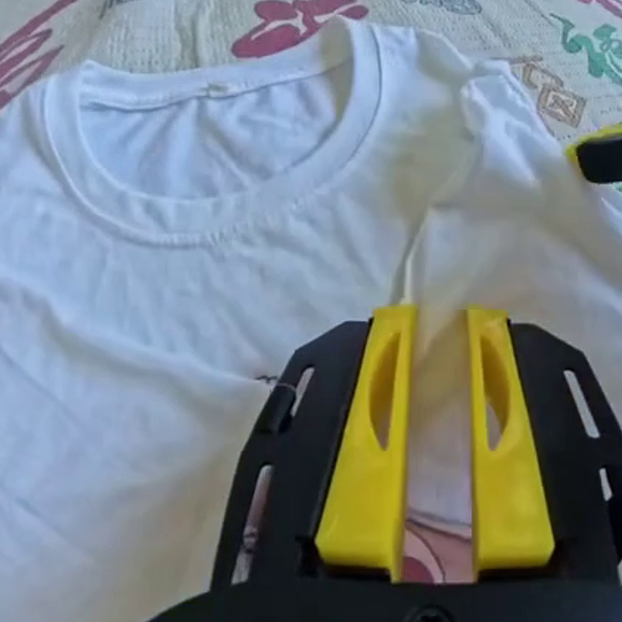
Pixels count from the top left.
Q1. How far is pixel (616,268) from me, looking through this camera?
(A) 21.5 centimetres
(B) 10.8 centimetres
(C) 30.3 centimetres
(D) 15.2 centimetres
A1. D

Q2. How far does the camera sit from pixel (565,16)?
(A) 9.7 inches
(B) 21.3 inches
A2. A

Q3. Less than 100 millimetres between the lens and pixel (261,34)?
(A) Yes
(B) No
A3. B

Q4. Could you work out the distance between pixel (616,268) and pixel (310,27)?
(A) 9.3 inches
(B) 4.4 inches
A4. A

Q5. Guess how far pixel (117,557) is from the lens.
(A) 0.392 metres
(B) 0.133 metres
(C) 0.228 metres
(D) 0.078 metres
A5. B

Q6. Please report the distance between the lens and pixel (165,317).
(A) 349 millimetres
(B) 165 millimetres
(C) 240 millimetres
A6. B

